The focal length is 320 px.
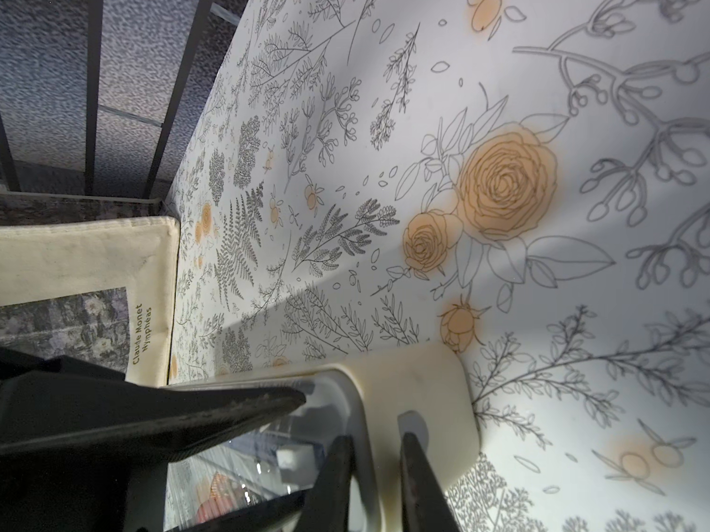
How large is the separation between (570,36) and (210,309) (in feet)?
1.35

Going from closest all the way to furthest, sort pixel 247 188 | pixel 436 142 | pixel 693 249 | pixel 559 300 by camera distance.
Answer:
pixel 693 249 < pixel 559 300 < pixel 436 142 < pixel 247 188

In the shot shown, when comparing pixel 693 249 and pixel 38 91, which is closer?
pixel 693 249

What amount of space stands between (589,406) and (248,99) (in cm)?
33.4

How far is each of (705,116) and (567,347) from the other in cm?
6.9

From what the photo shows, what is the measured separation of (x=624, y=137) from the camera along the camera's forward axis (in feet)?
0.30

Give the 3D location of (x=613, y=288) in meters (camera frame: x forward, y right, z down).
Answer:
(0.092, 0.079, 0.006)

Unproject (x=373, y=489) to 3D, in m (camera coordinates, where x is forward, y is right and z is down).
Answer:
(0.087, 0.005, 0.059)

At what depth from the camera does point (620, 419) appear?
0.09m

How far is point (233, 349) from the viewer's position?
1.120ft

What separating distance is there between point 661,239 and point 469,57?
0.10 metres

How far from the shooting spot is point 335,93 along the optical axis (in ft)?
0.66

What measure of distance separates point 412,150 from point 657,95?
0.09 metres

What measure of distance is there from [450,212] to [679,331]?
3.23 inches

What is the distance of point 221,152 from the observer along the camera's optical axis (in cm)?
37.2

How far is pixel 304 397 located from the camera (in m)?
0.11

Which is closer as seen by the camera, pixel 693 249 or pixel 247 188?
pixel 693 249

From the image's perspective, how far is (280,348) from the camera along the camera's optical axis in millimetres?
259

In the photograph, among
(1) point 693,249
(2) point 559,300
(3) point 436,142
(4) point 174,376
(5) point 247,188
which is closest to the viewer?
(1) point 693,249

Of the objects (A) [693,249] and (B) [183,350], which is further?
(B) [183,350]

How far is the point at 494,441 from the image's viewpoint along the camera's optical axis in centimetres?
12.0

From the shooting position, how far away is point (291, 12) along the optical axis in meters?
0.25

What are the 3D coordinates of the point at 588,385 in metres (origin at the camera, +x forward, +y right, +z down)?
(0.096, 0.075, 0.036)
